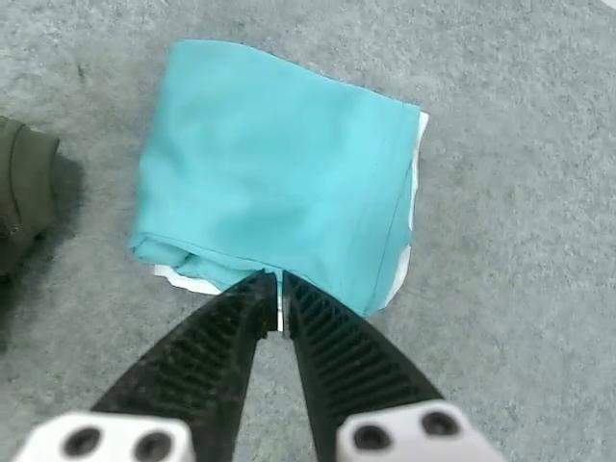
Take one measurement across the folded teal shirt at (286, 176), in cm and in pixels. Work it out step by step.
Real size: about 16.9 cm
Endpoints: (142, 150), (413, 200)
Size in pixels = sqrt((413 - 142)^2 + (200 - 150)^2) = 276 px
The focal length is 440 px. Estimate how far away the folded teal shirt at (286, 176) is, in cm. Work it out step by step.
Distance from the camera = focal length * real size / size in pixels = 440 * 16.9 / 276 = 26.9 cm
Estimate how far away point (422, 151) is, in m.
0.33
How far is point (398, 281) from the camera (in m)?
0.30
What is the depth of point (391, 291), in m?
0.29
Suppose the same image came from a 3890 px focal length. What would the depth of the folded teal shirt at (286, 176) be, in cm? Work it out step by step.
Distance from the camera = focal length * real size / size in pixels = 3890 * 16.9 / 276 = 238.2 cm
